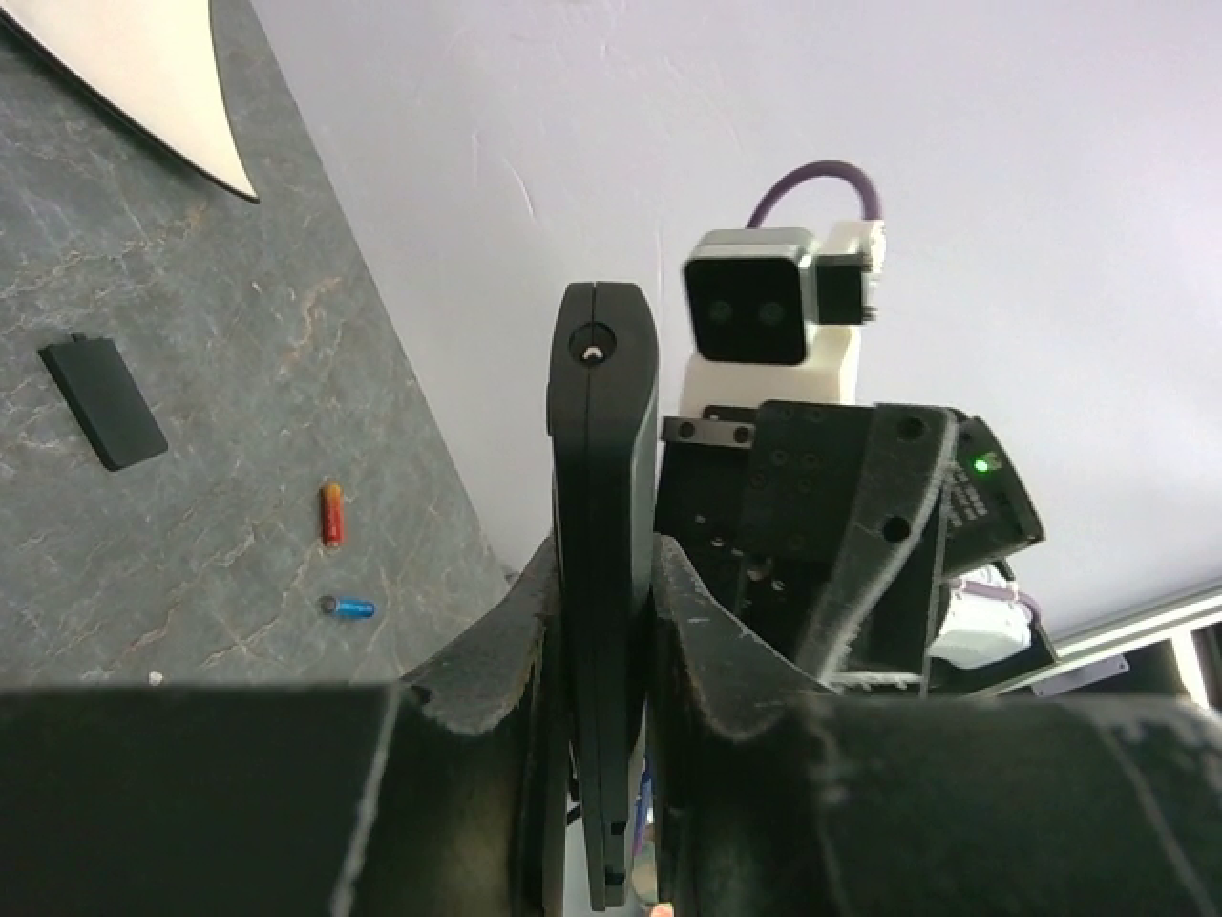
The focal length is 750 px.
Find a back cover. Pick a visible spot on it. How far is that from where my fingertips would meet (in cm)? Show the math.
Where the fingertips would meet: pixel (611, 558), depth ≈ 14.9 cm
Back cover: pixel (107, 404), depth ≈ 32.3 cm
Ahead = object depth − fingertip depth = 32.3 − 14.9 = 17.4 cm
Right of the fingertips ≈ -22.2 cm
Down from the fingertips ≈ -4.4 cm
Total distance = √(ahead² + right² + down²) = √(17.4² + (-22.2)² + (-4.4)²) = 28.5 cm
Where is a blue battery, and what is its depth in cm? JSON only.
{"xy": [350, 612], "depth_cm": 45.0}
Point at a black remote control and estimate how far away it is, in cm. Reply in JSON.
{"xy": [604, 421], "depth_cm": 8.7}
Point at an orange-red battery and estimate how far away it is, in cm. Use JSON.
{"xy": [333, 512], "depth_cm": 47.3}
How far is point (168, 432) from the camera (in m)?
0.361
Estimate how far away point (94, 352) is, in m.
0.326
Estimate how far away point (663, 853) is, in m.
0.088
